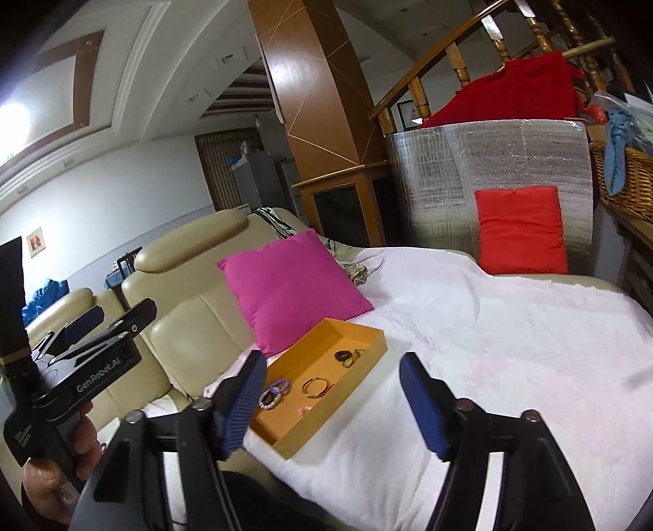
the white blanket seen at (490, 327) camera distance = 21.3 in
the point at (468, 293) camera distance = 26.7 in
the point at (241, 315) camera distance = 30.9 in
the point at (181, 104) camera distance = 91.9 in
